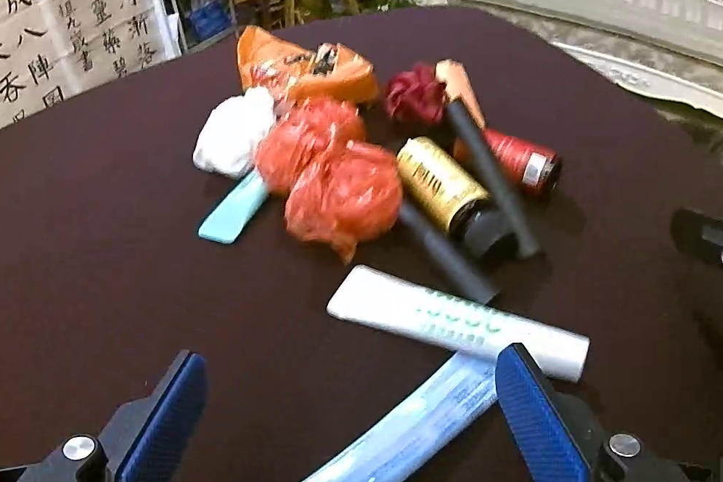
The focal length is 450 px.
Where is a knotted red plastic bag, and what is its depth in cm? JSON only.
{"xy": [345, 199], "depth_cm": 16.9}
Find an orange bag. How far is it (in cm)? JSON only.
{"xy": [334, 72], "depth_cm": 24.8}
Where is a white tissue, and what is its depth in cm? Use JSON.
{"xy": [237, 124], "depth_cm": 22.0}
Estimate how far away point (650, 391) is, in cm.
12.5
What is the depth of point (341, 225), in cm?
16.9
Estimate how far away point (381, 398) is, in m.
0.139
